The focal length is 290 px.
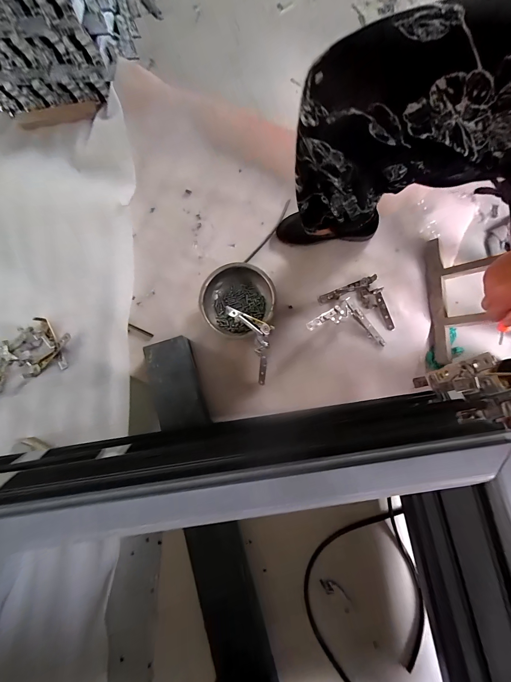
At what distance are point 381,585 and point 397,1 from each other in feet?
5.513

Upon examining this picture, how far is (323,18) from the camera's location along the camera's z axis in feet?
3.206

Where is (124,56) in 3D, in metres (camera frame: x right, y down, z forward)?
(-0.383, -0.835, 0.851)

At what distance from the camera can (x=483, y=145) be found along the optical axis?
0.333 meters

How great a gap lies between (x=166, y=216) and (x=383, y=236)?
1.972 ft

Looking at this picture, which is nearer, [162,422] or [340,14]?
[162,422]

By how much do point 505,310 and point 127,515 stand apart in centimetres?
60.2

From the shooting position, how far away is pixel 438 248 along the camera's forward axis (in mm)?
753

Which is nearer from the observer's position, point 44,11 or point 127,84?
point 44,11

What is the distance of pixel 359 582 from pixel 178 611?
394mm

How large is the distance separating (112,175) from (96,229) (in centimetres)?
27.0

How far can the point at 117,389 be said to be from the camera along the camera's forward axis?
692 mm

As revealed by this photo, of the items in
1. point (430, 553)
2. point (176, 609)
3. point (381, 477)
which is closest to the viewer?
point (381, 477)

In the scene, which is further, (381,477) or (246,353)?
(246,353)

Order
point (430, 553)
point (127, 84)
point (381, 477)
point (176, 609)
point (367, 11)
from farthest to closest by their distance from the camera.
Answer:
1. point (367, 11)
2. point (127, 84)
3. point (176, 609)
4. point (430, 553)
5. point (381, 477)

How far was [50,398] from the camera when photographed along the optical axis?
2.352 ft

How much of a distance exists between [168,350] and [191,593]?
535 mm

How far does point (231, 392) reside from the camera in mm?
689

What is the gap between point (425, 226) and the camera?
770 mm

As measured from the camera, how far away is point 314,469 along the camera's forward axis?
0.267 m

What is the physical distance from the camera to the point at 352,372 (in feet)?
2.237

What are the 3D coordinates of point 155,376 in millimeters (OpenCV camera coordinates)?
(-229, 82, 666)

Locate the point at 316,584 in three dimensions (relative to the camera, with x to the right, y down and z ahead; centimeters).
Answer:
(12.9, 51.6, 61.6)
